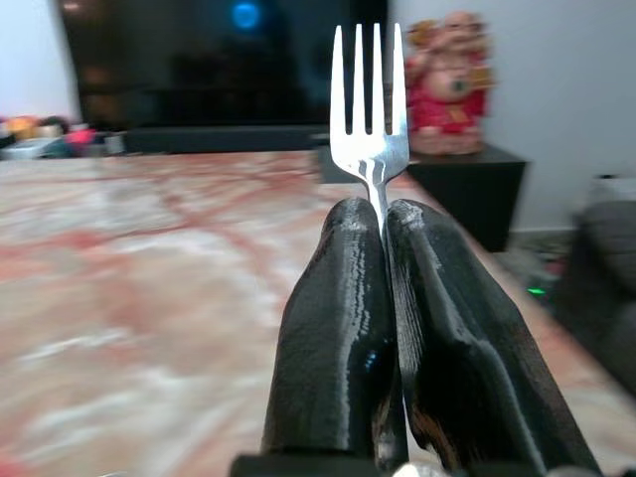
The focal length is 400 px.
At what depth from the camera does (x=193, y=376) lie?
23.7cm

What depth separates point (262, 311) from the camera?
29.4 cm

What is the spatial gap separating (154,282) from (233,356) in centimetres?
12.0

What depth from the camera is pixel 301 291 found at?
70 millimetres

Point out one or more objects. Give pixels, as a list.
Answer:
- dark TV screen (199,59)
- red figurine (447,90)

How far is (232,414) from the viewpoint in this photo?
0.211 metres

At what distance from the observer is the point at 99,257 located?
37.2 cm

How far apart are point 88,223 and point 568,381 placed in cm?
47.3

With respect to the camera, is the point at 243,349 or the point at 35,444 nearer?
the point at 35,444

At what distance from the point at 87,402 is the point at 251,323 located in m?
0.107

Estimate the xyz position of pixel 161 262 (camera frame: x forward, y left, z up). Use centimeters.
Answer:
(36.1, 14.3, -2.7)

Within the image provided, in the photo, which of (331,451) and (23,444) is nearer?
(331,451)

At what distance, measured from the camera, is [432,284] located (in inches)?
2.55

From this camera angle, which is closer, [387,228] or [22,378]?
[387,228]

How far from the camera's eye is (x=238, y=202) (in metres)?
0.500

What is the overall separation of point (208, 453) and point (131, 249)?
0.826 feet

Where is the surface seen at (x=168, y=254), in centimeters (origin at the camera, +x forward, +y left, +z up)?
(37.5, 14.1, -2.0)

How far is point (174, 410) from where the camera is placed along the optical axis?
21.3 cm
